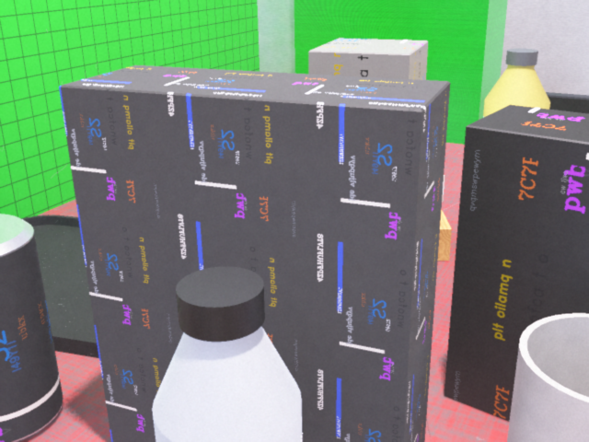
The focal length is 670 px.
closer to camera: the point at (x=459, y=156) or the point at (x=441, y=415)?
point at (x=441, y=415)

How far is the point at (x=334, y=293) from where the picture was taken? Measure in centimeters.
28.9

Give me the depth of the point at (x=63, y=351). Measure in centimeters.
47.4

What distance is the point at (x=90, y=281) from the camera at? Measure in centimeters.
34.1

